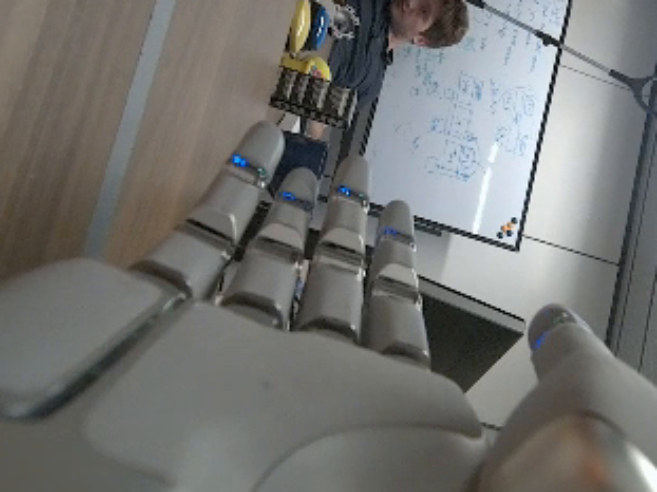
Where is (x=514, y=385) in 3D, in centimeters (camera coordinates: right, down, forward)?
(94.2, 64.9, 224.5)

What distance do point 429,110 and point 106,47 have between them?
6.272 ft

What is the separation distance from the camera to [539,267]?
224.1 centimetres

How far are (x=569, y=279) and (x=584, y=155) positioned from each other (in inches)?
23.88

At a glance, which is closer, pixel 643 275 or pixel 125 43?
pixel 125 43

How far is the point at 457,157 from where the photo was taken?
1.983 metres

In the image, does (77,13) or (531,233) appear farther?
(531,233)

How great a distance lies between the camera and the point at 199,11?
11.70 inches

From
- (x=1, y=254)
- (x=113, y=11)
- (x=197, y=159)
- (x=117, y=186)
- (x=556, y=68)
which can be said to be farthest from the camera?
(x=556, y=68)

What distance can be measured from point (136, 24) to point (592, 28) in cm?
264.1

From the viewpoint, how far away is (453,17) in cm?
159.9

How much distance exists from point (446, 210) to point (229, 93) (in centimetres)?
170.9

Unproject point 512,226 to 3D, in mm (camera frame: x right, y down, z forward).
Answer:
(830, -78, 1980)

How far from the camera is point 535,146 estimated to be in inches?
77.65

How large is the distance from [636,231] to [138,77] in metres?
2.477

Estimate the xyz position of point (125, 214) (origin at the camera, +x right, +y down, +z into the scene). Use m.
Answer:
(-0.101, -0.016, 0.268)

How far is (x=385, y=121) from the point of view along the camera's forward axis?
1.995 m

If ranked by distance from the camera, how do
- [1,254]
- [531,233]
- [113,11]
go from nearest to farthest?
[1,254] → [113,11] → [531,233]

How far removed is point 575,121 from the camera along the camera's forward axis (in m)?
2.213

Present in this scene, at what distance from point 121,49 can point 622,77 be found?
8.724ft

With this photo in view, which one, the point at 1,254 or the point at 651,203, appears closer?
the point at 1,254

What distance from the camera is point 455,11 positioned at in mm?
1591

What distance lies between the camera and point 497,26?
1968 millimetres
